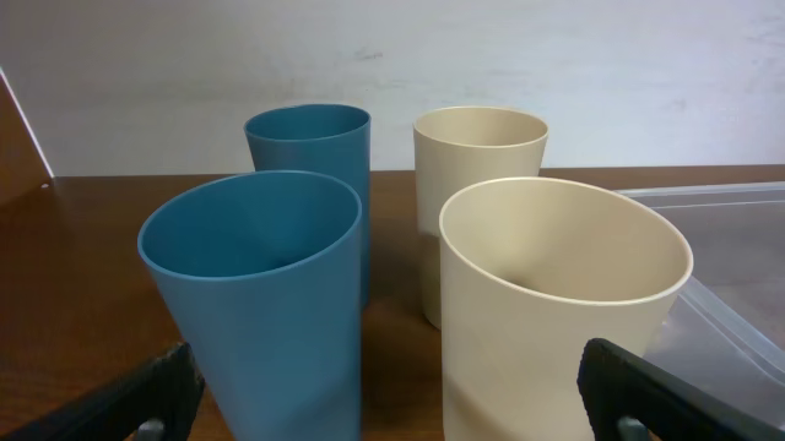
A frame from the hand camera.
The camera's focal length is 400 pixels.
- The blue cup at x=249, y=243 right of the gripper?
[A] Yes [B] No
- B
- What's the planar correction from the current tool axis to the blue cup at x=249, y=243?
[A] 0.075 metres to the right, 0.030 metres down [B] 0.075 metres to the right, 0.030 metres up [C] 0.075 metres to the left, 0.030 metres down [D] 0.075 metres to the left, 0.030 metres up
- C
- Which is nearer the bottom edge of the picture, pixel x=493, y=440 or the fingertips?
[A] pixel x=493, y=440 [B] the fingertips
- A
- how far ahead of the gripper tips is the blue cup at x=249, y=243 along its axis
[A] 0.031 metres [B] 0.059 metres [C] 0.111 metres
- C
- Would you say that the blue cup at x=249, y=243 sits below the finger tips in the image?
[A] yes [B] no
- B
